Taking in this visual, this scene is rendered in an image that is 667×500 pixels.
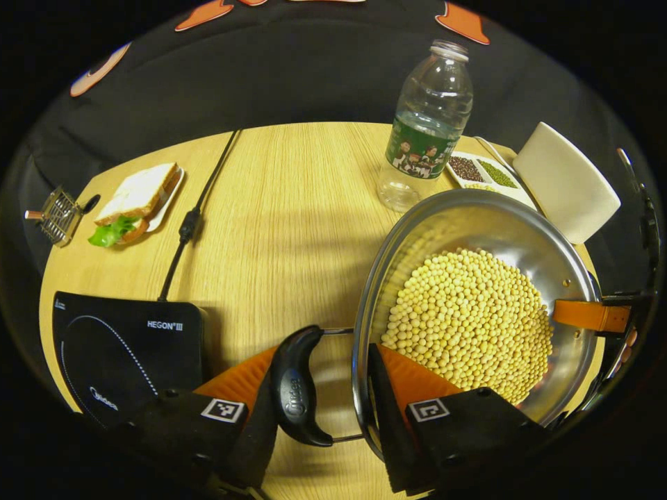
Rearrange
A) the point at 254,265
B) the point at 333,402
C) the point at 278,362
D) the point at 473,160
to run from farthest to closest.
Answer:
the point at 473,160 → the point at 254,265 → the point at 333,402 → the point at 278,362

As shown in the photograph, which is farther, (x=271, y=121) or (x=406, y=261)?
(x=271, y=121)

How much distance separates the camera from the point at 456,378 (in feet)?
0.439

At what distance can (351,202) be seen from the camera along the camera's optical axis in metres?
0.242

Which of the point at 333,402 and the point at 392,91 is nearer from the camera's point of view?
the point at 333,402

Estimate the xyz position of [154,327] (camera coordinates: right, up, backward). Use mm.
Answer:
(-147, -73, -125)

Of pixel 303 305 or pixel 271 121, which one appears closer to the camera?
pixel 303 305

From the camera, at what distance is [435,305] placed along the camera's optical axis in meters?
0.167

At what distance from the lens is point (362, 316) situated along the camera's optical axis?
113 mm

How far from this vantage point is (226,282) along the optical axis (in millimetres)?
188

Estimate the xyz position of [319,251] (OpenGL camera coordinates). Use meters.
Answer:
(-0.013, -0.002, -0.210)

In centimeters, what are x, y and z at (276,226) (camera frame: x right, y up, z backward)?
(-5.9, 2.8, -22.1)

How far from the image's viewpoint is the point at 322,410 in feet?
0.450

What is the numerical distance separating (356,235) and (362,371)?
0.153 m

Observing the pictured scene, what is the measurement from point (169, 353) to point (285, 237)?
16.6cm

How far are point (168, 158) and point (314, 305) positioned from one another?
1.243 feet

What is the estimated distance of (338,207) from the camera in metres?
0.237

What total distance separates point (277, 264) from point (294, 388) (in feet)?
0.438

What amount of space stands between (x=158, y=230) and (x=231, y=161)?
0.151 metres

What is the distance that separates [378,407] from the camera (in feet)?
0.251

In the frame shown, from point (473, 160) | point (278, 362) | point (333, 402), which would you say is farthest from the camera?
point (473, 160)

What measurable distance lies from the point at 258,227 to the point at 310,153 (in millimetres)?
151

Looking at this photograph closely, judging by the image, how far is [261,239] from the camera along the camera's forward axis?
213 millimetres
